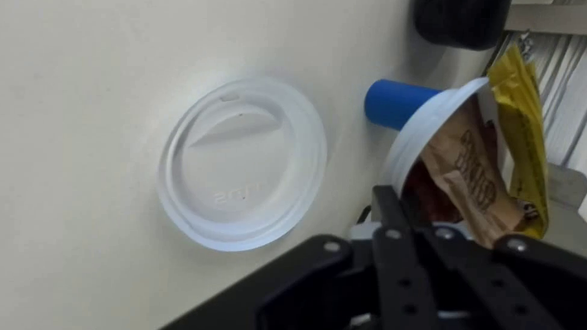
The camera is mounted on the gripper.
distance the spot at pixel (441, 250) and the brown packet seen at (469, 181) 5.8 cm
Could you tell me how far apart the spot at pixel (78, 14) and the spot at pixel (504, 296) really are? 18.6 cm
Estimate depth: the brown packet seen at (469, 181). 16.7 cm
Depth reading at the spot at pixel (504, 296)? 9.2 cm
